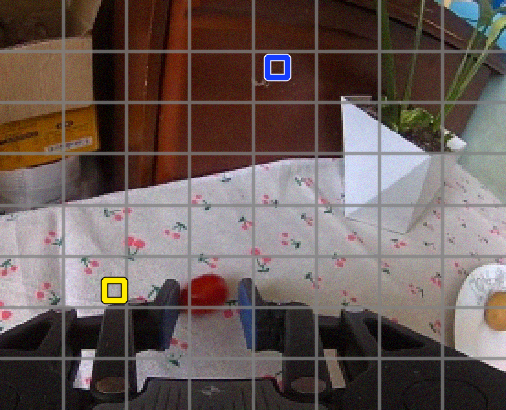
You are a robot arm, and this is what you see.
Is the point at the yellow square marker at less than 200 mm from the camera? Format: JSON {"answer": true}
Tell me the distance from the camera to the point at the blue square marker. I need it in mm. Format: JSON {"answer_mm": 211}
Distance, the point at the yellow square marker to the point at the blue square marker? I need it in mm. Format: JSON {"answer_mm": 170}
